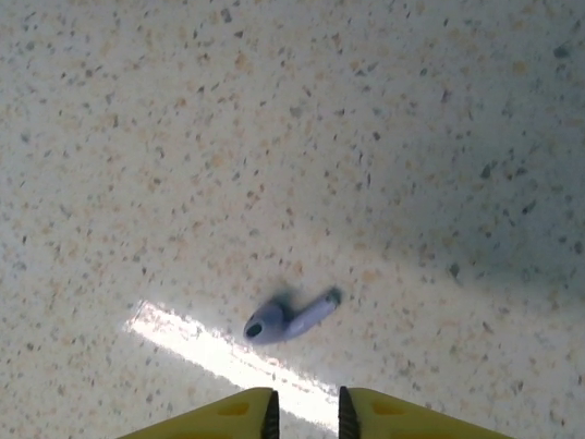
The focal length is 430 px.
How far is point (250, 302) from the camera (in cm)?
15.5
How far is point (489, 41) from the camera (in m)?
0.121
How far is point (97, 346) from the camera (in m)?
0.178
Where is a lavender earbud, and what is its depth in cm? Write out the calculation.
Location: (270, 326)
Opposite edges: (246, 326), (333, 311)
Apparent size = sqrt((333 - 246)**2 + (326 - 311)**2) = 88 px
True size ~ 2.9 cm
Distance = focal length * true size / apparent size = 430 * 2.9 / 88 = 14.2 cm
